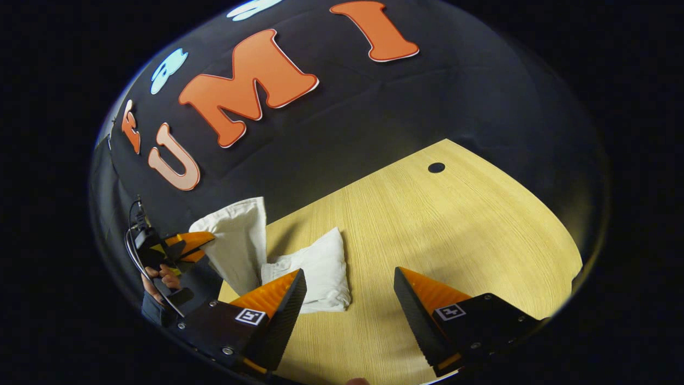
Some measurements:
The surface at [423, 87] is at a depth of 15.6 inches.
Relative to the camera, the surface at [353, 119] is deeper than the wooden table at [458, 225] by 5.9 inches.
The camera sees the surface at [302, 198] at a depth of 26.0 inches.
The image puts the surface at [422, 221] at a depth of 14.9 inches.
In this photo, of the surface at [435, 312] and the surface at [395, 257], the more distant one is the surface at [395, 257].
